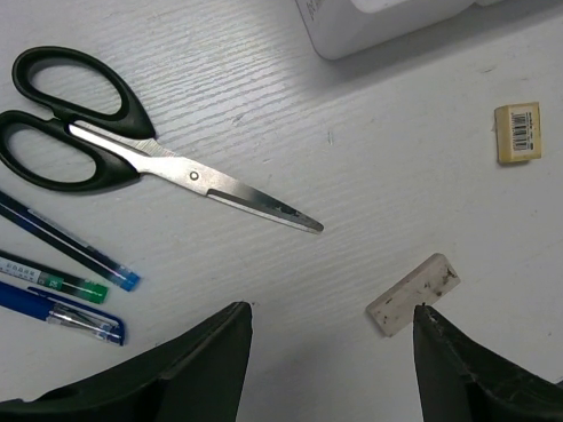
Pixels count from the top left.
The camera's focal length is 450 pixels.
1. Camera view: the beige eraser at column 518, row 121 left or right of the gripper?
Right for the beige eraser at column 518, row 121.
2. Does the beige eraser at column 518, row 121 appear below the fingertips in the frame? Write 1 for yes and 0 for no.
0.
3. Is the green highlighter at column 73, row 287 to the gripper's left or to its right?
I'm going with left.
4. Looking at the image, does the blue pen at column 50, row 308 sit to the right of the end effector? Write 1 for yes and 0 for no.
0
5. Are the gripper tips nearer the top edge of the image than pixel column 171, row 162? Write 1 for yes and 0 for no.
0.
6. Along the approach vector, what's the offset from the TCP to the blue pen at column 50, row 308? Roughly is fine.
About 0.04 meters.
